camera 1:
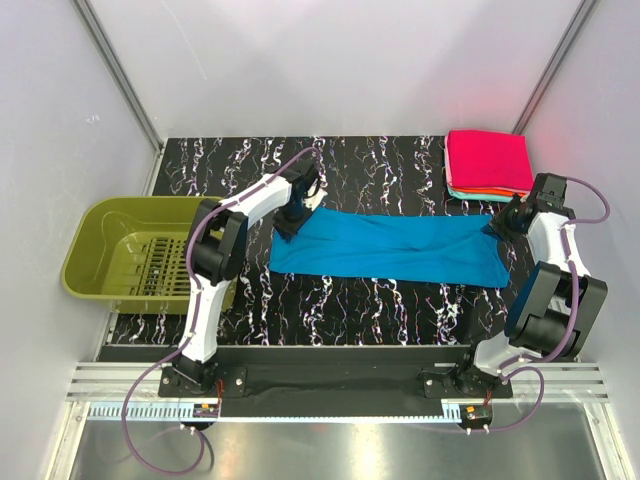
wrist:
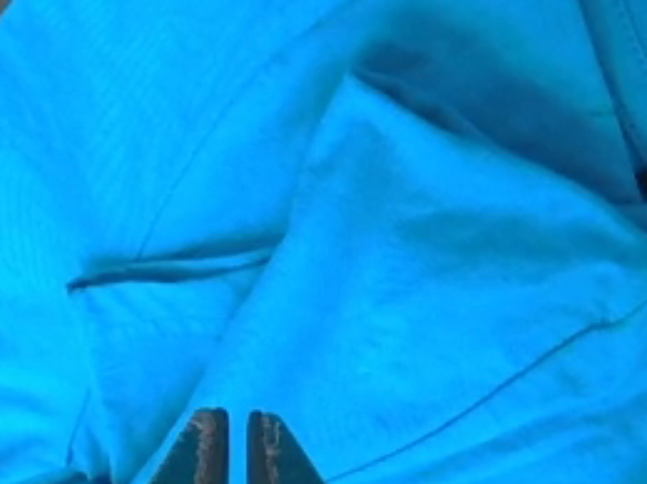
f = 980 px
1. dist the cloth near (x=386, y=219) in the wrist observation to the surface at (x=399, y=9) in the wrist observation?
About 4.6 centimetres
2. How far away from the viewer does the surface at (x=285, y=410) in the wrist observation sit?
About 24.4 centimetres
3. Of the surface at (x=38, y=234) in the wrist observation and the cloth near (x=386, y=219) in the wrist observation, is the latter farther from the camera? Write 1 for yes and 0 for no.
0
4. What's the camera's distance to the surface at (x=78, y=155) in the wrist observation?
About 26.1 centimetres
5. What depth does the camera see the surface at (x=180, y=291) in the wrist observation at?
About 25.8 centimetres
